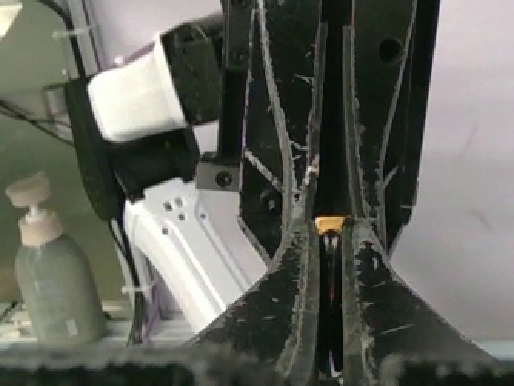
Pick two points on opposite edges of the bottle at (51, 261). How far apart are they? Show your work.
Real span ~ 7.7 cm
Endpoints: (16, 271), (84, 252)
Span in the image = sqrt((84 - 16)**2 + (271 - 252)**2) = 71 px
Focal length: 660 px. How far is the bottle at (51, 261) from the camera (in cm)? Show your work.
Distance = focal length * real span / span in the image = 660 * 7.7 / 71 = 71.6 cm
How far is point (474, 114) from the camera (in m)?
0.711
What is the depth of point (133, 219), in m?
0.530
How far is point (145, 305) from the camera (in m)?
0.820
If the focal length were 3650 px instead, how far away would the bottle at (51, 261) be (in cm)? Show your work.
Distance = focal length * real span / span in the image = 3650 * 7.7 / 71 = 395.8 cm
